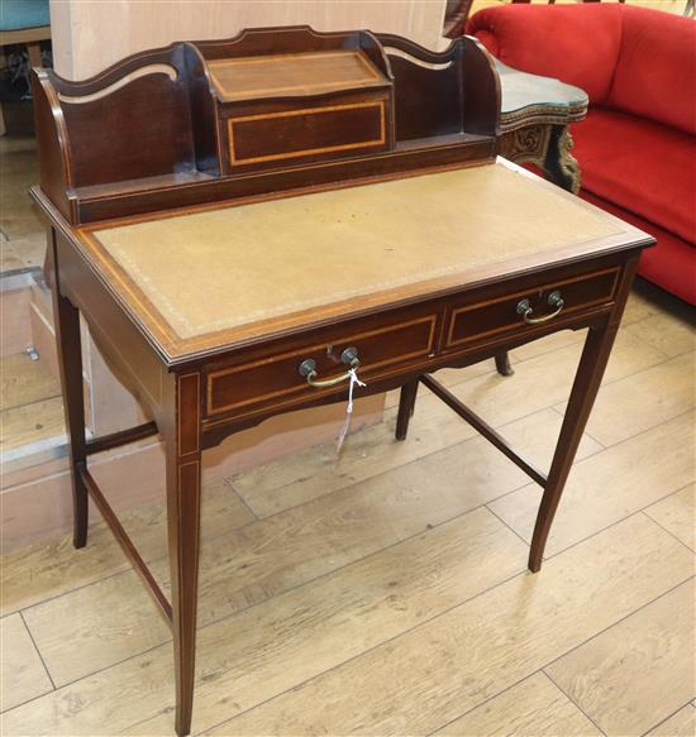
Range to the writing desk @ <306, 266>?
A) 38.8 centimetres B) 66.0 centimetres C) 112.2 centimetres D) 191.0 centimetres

D)

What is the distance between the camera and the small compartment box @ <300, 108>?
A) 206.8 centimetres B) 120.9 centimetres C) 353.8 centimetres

A)

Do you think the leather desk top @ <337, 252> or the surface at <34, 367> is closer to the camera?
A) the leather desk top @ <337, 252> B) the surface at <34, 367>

A)

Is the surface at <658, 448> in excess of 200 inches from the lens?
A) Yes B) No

B)

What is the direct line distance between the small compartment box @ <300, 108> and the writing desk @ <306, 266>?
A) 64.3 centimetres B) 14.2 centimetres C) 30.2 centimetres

C)

